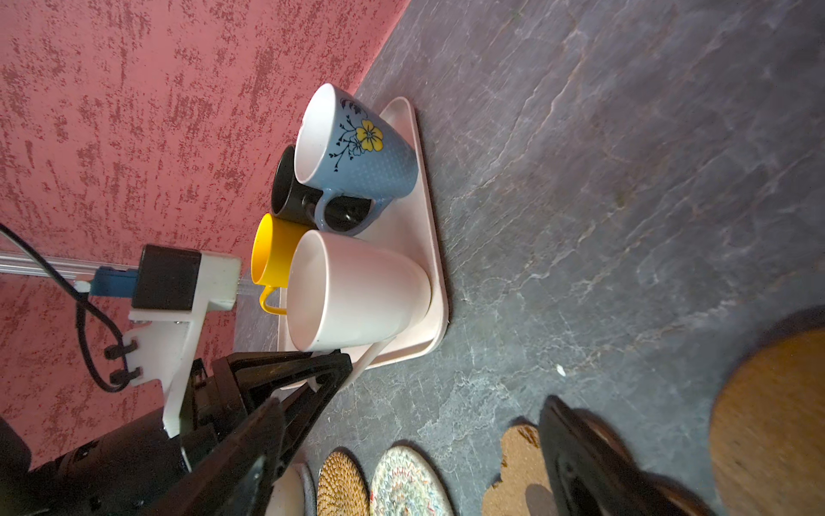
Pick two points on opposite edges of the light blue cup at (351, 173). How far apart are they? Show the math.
Actual size ~ 11.0 cm
Endpoints: (302, 124), (385, 207)
Apparent size = sqrt((385 - 302)**2 + (207 - 124)**2) = 117 px
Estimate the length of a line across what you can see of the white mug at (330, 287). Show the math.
Actual size ~ 10.5 cm
Endpoints: (292, 260), (397, 334)
Apparent size = sqrt((397 - 292)**2 + (334 - 260)**2) = 128 px
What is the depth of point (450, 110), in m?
0.283
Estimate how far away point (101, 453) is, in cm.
14.6
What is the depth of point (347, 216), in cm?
31.0
